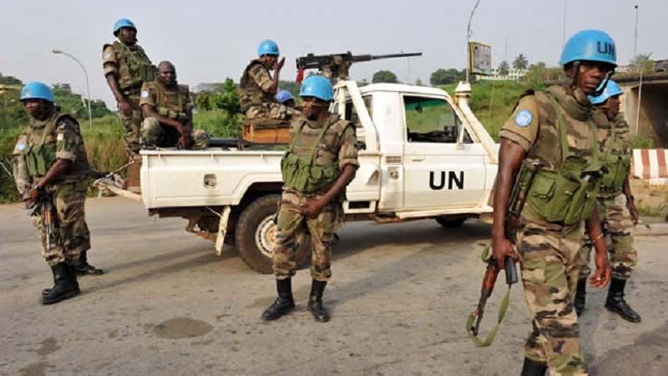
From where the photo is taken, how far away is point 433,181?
17.5ft

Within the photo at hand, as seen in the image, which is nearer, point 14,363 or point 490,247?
point 490,247

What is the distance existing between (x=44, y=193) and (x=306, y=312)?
7.34ft

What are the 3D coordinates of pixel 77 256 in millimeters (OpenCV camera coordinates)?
(-2074, 556, 4172)

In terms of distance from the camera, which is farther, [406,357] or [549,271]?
[406,357]

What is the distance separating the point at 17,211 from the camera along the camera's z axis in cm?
862

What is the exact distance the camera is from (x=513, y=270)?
217 cm

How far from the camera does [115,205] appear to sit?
9.26m

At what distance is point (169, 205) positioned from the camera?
4.38 meters

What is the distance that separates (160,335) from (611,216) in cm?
325

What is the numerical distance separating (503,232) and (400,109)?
3199mm

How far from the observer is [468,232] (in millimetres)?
6742

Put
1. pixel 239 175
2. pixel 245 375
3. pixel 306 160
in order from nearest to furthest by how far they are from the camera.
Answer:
pixel 245 375, pixel 306 160, pixel 239 175

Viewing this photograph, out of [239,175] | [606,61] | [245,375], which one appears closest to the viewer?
[606,61]

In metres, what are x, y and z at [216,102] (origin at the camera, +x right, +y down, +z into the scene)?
(-2.82, -2.06, 12.41)

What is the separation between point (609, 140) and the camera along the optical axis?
2.34 metres

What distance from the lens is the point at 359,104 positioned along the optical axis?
5254mm

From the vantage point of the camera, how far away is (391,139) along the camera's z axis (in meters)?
5.12

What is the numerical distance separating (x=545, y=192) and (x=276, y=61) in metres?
3.92

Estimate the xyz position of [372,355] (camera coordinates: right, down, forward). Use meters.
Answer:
(0.23, 1.01, 3.12)

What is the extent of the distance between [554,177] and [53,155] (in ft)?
11.9

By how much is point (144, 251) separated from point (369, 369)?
3.68 meters

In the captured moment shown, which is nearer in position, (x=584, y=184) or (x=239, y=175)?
(x=584, y=184)
